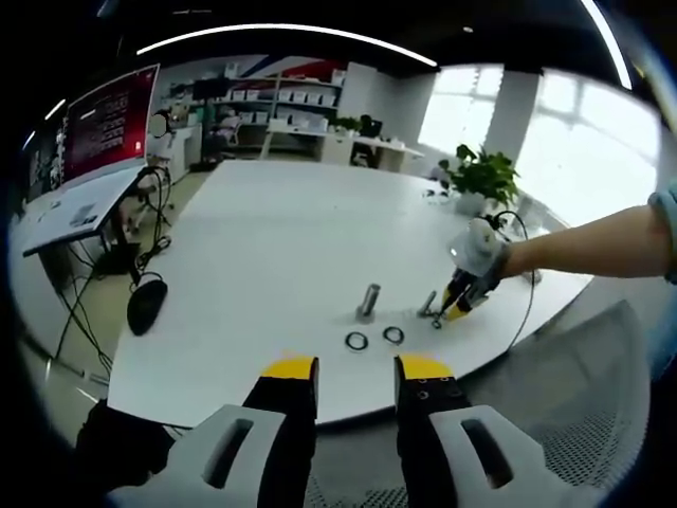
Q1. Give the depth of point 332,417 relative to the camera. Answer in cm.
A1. 22.1cm.

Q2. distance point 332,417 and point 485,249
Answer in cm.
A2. 28.4cm.

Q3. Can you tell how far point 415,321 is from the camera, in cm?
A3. 37.8cm.

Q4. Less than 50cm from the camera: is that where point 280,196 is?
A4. No.

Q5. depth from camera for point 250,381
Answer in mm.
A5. 234mm.

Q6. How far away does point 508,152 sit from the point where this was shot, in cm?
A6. 199.3cm.

